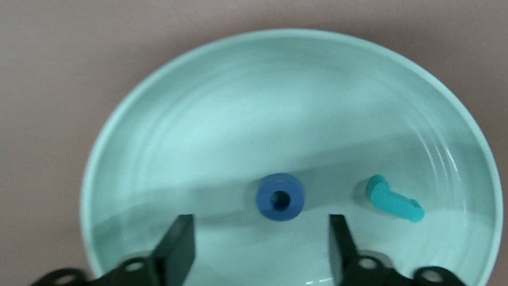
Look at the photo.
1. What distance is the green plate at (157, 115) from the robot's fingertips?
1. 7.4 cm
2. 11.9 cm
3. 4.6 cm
1
